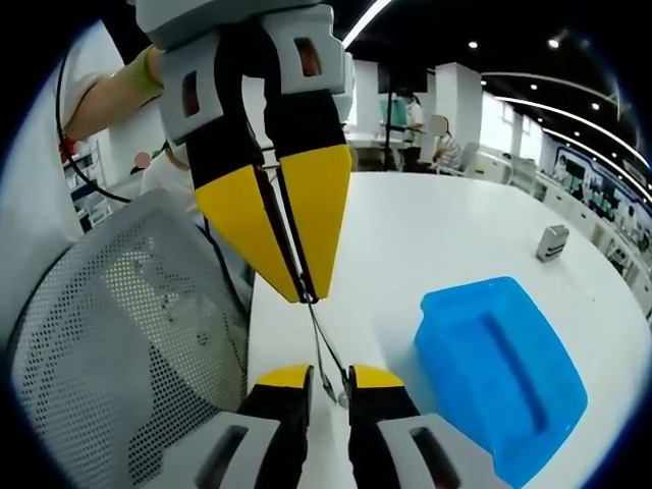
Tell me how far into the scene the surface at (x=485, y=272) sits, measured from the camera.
approximately 24.8 centimetres

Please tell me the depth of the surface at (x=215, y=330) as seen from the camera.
approximately 16.4 centimetres

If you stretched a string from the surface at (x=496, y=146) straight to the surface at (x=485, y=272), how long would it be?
approximately 593.6 centimetres

